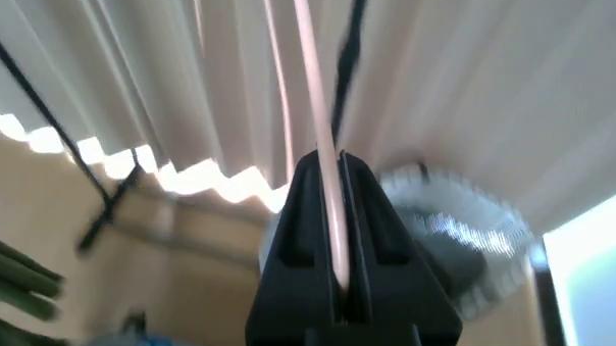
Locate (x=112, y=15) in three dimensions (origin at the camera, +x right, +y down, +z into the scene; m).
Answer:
(-0.426, -0.343, 0.714)

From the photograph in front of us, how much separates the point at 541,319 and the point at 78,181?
1608 mm

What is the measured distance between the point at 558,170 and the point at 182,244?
1.137 meters

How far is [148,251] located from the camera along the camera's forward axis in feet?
3.511

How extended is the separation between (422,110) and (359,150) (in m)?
0.222

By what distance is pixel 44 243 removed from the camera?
1.062 metres

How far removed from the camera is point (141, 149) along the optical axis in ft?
3.689

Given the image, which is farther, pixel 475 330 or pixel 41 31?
pixel 475 330

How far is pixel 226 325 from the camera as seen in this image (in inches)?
38.03

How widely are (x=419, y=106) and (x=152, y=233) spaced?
927mm

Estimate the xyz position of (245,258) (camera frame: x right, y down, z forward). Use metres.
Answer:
(-0.205, 0.280, 1.072)

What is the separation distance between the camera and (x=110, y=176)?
120.0 centimetres

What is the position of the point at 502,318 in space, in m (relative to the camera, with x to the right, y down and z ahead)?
(0.605, 0.455, 1.013)

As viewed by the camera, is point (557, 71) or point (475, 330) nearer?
point (557, 71)

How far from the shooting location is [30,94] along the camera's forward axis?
3.096 feet

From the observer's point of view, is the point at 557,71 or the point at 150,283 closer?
the point at 557,71

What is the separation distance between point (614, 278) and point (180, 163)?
4.332 ft

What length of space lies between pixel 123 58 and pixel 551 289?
136.4 centimetres

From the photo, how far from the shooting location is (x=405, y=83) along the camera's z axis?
0.782 m

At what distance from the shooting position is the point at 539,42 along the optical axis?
0.669 m

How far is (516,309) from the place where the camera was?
1.027 metres
